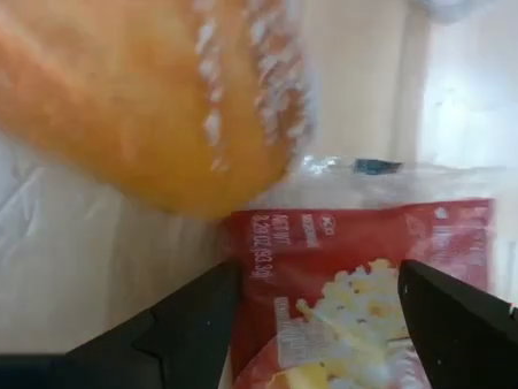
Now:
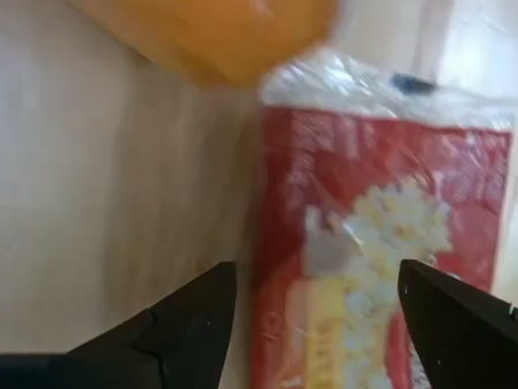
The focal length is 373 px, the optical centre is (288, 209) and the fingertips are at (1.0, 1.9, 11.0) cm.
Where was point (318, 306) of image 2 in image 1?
out of view
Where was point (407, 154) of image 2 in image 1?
[373, 236]
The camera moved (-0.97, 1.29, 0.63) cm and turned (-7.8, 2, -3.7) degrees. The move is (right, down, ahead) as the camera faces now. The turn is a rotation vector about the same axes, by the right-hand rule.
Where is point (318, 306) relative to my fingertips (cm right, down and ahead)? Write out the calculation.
Same point in image 1: out of view, so can't triangulate
Estimated depth: about 12.2 cm
Right of the camera = (x - centre x) * depth / focal length = (318 - 288) * 12.2 / 373 = 1.0 cm
Down from the camera = (y - centre y) * depth / focal length = (306 - 209) * 12.2 / 373 = 3.2 cm
From the fingertips = (right, down, depth) - fingertips = (1.0, 3.2, 12.2) - (1.0, 1.9, 11.0) = (0.0, 1.3, 1.2) cm
Would closing now pinch that exact spot? maybe
